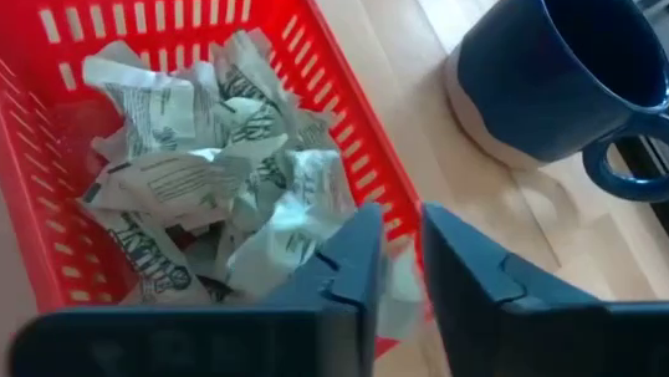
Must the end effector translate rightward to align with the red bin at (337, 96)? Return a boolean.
False

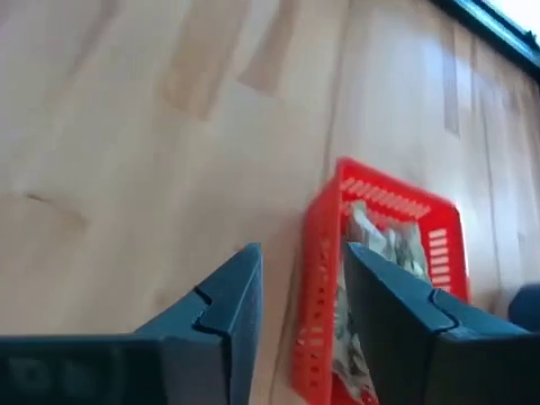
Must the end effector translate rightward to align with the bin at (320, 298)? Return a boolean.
True

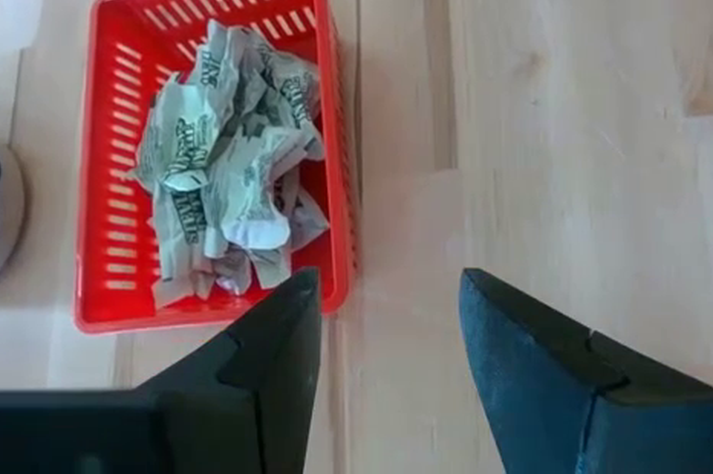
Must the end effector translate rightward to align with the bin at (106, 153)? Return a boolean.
False

